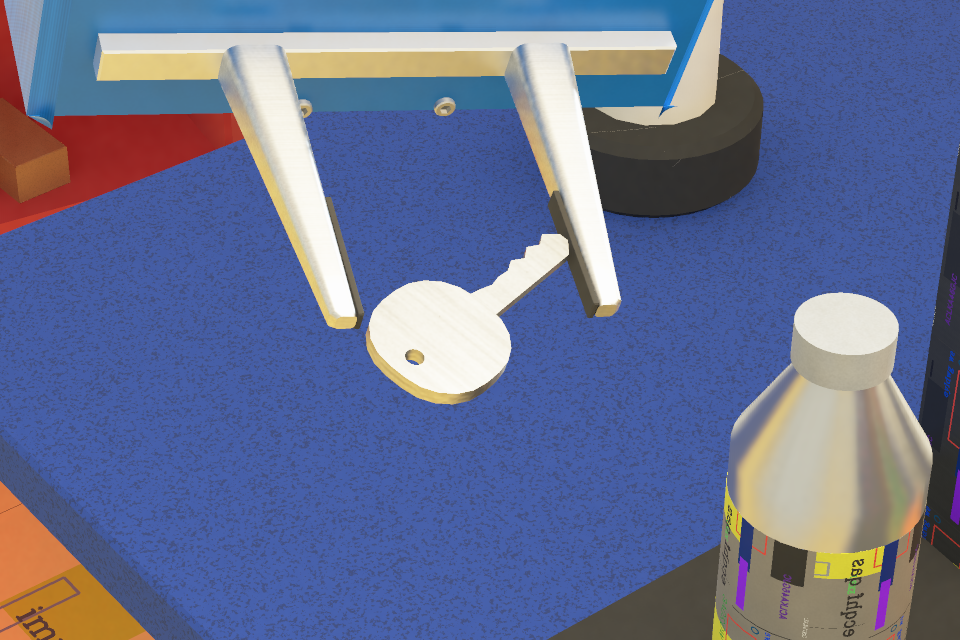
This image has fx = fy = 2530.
### Can you tell how far the bottle located at (825, 488) is from the camera?
73.1 cm

### Find the distance between the key located at (455, 328) and the camera.
50.6 cm

### Does the gap between the lens and point (489, 325) exceed 60 cm?
nope

### which one closer to camera, point (15, 617) or point (164, 490)?
point (164, 490)

### What's the as-the-crow-flies distance from the key located at (455, 328) to the bottle located at (825, 488)?
25.3 cm

### Looking at this photo, what's the depth of point (11, 141)?
227.0 cm

### Which sits in front relative to the camera, point (729, 82) or point (6, 80)?
point (729, 82)

### the depth at point (709, 415)?
93.7 cm

